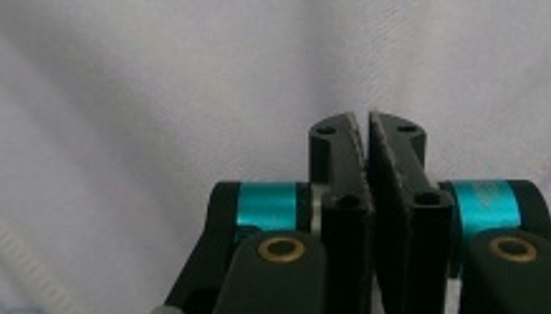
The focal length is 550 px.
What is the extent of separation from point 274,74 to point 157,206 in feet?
0.169

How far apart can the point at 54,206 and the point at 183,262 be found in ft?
0.134

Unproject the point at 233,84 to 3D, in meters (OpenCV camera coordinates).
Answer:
(-0.012, -0.022, 0.164)

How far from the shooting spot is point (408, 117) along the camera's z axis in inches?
5.95

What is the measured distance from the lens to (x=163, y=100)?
0.532ft

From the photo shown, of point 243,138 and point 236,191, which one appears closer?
point 236,191

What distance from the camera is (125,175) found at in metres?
0.152

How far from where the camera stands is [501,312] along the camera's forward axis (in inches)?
2.38

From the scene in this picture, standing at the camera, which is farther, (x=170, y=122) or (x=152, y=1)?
(x=152, y=1)

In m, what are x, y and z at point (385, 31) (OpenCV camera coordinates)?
(0.034, -0.039, 0.166)

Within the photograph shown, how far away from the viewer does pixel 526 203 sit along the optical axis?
0.079 metres

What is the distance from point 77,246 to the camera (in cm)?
14.4

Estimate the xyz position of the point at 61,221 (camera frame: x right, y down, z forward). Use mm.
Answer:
(-56, 17, 148)

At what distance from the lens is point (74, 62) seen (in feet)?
0.571

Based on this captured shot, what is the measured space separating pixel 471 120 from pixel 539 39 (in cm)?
3.7

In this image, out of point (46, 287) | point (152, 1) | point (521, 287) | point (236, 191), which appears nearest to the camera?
point (521, 287)

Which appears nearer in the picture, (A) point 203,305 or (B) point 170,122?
(A) point 203,305

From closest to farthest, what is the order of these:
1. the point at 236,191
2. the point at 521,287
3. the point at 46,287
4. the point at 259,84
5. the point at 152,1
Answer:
the point at 521,287, the point at 236,191, the point at 46,287, the point at 259,84, the point at 152,1

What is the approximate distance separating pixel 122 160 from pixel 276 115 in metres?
0.045

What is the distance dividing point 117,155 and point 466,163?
3.74 inches

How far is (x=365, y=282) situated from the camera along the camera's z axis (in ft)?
0.263

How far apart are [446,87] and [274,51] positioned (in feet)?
0.173

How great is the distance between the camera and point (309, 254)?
0.070 meters
